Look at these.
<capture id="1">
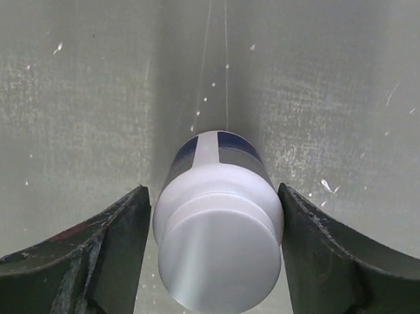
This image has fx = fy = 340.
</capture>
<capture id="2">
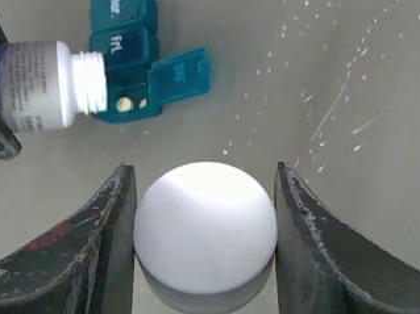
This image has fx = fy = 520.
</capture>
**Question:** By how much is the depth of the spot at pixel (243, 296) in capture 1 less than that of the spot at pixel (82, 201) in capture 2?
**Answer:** 225 mm.

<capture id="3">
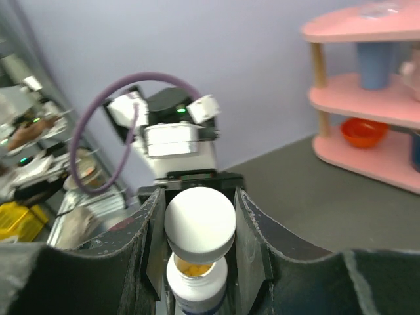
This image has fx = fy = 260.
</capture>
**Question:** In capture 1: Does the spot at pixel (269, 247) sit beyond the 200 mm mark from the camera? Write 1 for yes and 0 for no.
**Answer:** 0

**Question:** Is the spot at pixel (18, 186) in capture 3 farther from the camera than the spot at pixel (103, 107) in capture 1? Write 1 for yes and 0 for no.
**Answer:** 1

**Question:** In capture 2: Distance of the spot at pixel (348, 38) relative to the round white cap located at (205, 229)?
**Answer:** 196 mm.

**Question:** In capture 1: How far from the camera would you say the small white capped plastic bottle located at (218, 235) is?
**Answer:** 104 mm.

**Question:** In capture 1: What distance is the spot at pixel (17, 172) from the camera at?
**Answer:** 193 mm.

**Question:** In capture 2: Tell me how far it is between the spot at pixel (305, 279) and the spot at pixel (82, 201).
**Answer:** 265 mm.

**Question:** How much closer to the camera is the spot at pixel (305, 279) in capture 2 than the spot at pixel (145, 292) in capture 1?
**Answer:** 125 mm.

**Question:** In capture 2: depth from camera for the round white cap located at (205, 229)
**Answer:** 135 mm.

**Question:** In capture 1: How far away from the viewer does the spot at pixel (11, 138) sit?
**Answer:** 187 mm.

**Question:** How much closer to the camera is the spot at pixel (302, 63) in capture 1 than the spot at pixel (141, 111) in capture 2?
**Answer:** 134 mm.

